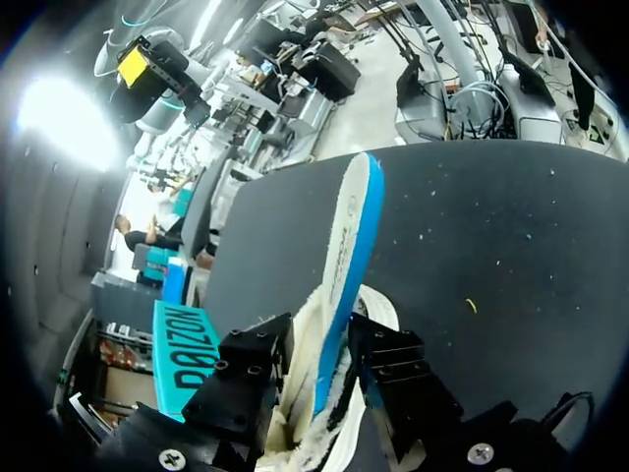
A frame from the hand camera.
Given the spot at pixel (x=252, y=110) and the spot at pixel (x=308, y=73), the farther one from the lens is the spot at pixel (x=252, y=110).
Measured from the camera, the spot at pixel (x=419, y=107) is 698 mm away.
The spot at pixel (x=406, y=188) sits 190 mm from the camera.
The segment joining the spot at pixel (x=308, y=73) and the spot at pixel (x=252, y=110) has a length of 2224 mm.
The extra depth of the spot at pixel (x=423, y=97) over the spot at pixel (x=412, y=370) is 625 mm.
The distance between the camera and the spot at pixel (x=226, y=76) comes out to 1260 mm.
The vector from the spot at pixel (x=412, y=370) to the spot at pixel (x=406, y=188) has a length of 170 mm.
